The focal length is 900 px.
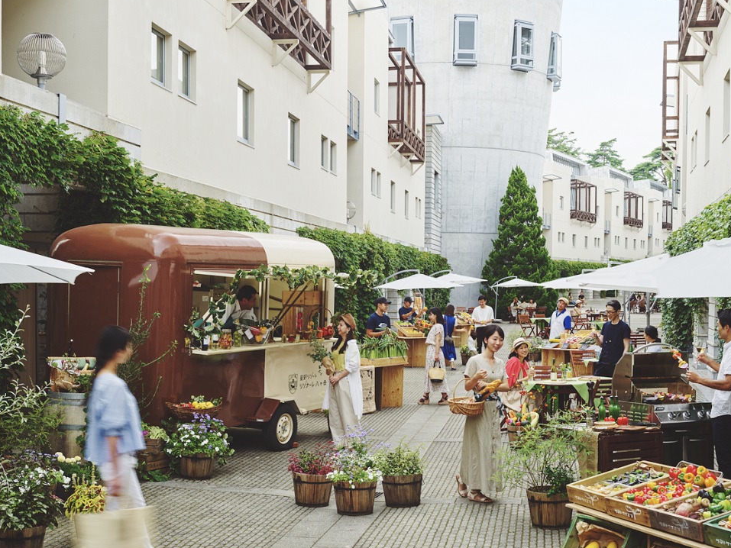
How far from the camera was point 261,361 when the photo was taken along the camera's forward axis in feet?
42.2

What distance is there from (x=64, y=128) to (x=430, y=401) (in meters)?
10.2

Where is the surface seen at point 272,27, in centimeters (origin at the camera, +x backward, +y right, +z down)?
(-2109, -220, -582)

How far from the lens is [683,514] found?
5765 mm

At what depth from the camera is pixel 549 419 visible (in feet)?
32.3

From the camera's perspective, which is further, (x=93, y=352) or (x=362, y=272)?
(x=362, y=272)

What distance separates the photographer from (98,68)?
14168mm

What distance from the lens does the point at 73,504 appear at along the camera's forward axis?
27.5 ft

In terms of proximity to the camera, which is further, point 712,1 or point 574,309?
point 574,309

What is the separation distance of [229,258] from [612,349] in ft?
22.7

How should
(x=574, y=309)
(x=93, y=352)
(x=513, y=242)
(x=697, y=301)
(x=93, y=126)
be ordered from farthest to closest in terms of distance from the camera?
(x=513, y=242) > (x=574, y=309) > (x=697, y=301) > (x=93, y=126) > (x=93, y=352)

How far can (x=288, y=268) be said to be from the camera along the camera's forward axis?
537 inches

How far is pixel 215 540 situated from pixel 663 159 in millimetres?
43478

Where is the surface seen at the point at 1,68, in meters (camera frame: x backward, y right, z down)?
(-14.70, -5.96, -3.37)

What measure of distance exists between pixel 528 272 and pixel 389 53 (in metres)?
17.8

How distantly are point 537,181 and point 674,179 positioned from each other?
14.1 m

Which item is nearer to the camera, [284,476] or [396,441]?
[284,476]

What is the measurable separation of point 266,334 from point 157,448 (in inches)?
104

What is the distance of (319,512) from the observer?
9.67m

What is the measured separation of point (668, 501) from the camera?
19.5 ft

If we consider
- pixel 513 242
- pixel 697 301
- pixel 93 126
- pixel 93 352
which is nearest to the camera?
pixel 93 352

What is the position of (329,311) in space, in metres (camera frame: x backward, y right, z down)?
(-15.09, -0.60, 0.63)

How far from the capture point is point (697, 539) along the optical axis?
5.57 metres
